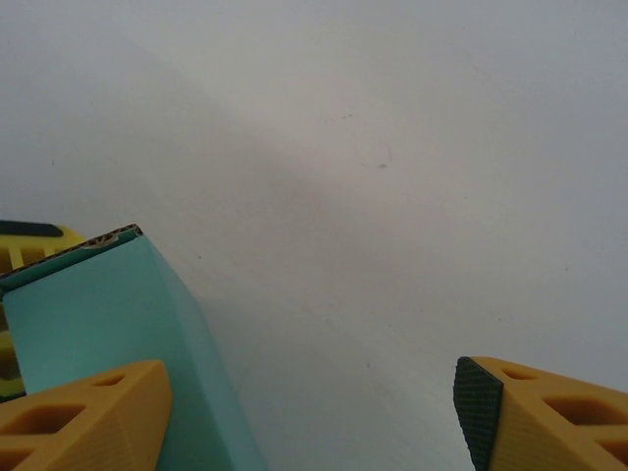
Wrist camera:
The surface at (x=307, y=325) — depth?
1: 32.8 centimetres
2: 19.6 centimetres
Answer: 2
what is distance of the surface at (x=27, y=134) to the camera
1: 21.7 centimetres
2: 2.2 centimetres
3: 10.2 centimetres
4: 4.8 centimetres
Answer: 1
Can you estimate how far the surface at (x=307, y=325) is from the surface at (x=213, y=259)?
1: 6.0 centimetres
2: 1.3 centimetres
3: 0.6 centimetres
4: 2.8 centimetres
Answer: 1
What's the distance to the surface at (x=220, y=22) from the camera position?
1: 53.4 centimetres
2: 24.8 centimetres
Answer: 2
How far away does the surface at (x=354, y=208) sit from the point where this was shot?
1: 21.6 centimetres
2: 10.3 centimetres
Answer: 1
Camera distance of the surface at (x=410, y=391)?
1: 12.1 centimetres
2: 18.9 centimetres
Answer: 2
